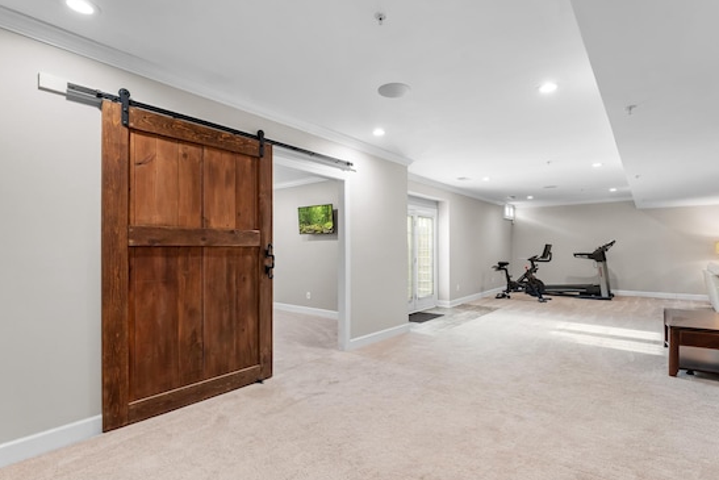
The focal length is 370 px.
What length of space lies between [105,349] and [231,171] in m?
1.60

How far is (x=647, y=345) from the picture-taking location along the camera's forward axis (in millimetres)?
4495

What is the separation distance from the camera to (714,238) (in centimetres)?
835

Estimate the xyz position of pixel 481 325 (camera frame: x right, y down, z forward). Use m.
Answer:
(1.92, 1.33, 5.78)

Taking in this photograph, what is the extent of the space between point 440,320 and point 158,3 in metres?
5.53

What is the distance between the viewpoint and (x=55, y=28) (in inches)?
91.1

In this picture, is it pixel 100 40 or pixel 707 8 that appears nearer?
pixel 707 8

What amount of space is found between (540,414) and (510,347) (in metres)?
1.88

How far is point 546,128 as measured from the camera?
3.94 metres

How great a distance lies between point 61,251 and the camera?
2.37 metres

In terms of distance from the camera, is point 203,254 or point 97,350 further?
point 203,254

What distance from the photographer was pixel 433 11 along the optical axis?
6.65 ft

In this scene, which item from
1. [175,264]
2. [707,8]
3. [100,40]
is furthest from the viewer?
[175,264]

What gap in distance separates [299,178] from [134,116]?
13.8 feet

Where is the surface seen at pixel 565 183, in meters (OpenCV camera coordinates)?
(4.02, -1.10, 7.17)

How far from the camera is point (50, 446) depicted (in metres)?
2.28

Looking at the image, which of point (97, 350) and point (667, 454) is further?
point (97, 350)

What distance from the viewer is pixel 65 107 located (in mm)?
2401

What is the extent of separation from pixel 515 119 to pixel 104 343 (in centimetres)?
392

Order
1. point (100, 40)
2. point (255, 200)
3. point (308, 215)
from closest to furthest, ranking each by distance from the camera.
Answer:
point (100, 40)
point (255, 200)
point (308, 215)

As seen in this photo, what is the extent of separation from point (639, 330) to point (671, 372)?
2229mm

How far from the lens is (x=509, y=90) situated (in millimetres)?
3021

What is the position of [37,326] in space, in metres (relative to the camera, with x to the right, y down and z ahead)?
(-1.90, 0.51, 2.27)
